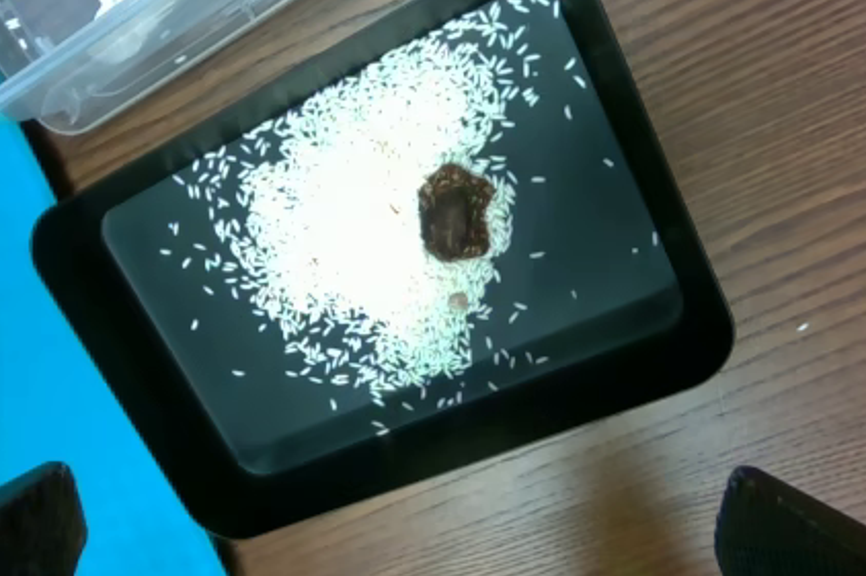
By how much should the gripper move forward to bring its tips level with the black tray seen at (267, 464) (millimeters)? A rough figure will do. Close to 216 millimeters.
Which way to the black tray seen at (267, 464) from the tool tip, left or right? Should be left.
